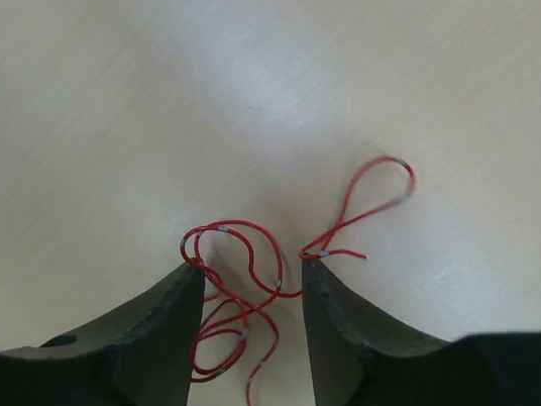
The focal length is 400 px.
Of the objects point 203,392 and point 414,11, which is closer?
point 414,11

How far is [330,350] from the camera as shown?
0.073 meters

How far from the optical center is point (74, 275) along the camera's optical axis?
16.7 cm

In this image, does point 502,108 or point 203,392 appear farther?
point 203,392

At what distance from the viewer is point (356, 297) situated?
4.02 inches

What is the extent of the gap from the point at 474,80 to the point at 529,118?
0.93 inches

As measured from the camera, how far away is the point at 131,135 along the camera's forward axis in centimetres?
15.7

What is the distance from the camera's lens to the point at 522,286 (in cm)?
14.8

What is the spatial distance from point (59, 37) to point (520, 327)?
0.210 metres

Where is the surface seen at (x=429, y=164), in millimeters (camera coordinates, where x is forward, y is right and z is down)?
(146, 58, -14)

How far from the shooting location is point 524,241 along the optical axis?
0.146 meters

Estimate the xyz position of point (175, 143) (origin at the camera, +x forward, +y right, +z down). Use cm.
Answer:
(15.6, -3.7, -2.3)

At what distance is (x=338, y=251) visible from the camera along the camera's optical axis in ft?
0.503

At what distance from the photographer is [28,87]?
0.523 feet

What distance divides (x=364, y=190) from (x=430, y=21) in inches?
2.48

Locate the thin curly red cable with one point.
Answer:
[234,225]

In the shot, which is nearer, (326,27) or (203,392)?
(326,27)

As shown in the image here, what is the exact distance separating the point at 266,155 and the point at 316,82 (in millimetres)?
32
